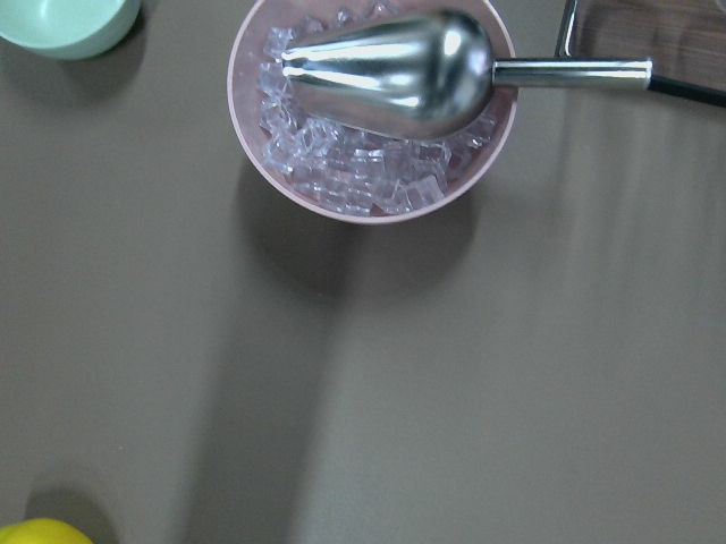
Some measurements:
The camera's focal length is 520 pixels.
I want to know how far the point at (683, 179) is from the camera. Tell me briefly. About 448 mm from the camera.
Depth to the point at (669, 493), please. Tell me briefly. Depth: 412 mm.
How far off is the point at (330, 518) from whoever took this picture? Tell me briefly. Around 414 mm.
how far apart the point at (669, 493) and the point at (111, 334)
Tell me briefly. 469 mm or so.
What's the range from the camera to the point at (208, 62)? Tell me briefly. 471 mm, roughly.
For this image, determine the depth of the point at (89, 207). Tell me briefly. Its depth is about 453 mm.
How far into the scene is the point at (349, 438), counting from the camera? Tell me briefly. Somewhere near 423 mm.
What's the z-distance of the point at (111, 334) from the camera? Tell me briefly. Looks like 438 mm.
